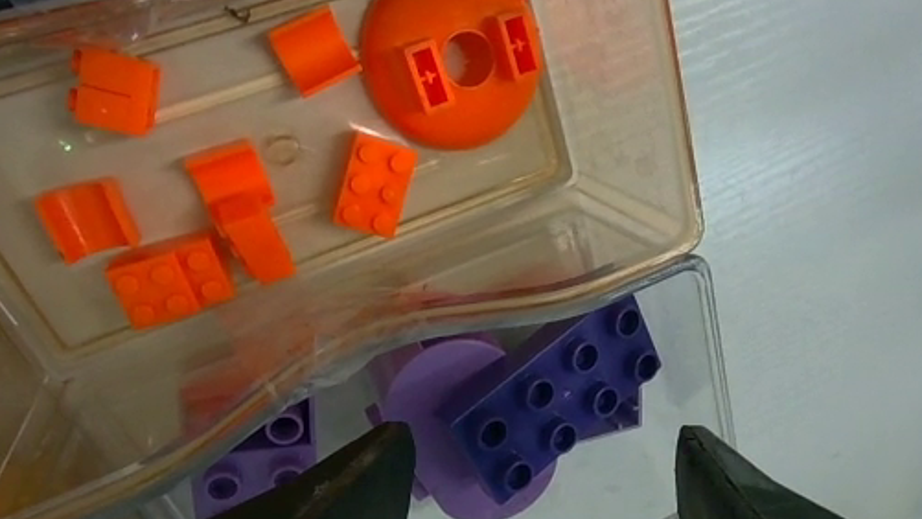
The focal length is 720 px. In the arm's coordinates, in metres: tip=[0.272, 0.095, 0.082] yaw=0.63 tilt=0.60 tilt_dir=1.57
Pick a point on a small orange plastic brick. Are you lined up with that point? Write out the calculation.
Small orange plastic brick: pixel (89, 221)
Going straight down, the gripper lands at: (487, 366)
Offset right in the image ≈ -0.085 m
Offset up in the image ≈ 0.040 m
Image right, in the arm's axes = (cos(yaw), sin(yaw)) = (cos(0.63), sin(0.63)) = (0.808, 0.589)
Image up, in the arm's axes = (-sin(yaw), cos(yaw)) = (-0.589, 0.808)
Move = offset right · image right + offset up · image up = -0.085 · (0.808, 0.589) + 0.040 · (-0.589, 0.808) = (-0.092, -0.018) m
Goal = tip + move = (0.272, 0.095) + (-0.092, -0.018) = (0.180, 0.077) m
Distance to move = √((-0.092)² + (-0.018)²) = 0.094 m
Lined up (within 0.02 m)? 0.094 ≥ 0.02, so no
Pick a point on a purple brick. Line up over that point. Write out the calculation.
Purple brick: pixel (567, 389)
Going straight down, the gripper lands at: (487, 366)
Offset right in the image ≈ 0.022 m
Offset up in the image ≈ -0.010 m
Image right, in the arm's axes = (cos(yaw), sin(yaw)) = (cos(0.63), sin(0.63)) = (0.808, 0.589)
Image up, in the arm's axes = (-sin(yaw), cos(yaw)) = (-0.589, 0.808)
Move = offset right · image right + offset up · image up = 0.022 · (0.808, 0.589) + (-0.010) · (-0.589, 0.808) = (0.024, 0.005) m
Goal = tip + move = (0.272, 0.095) + (0.024, 0.005) = (0.296, 0.100) m
Distance to move = √(0.024² + 0.005²) = 0.025 m
Lined up already (within 0.02 m)? 0.025 ≥ 0.02, so no
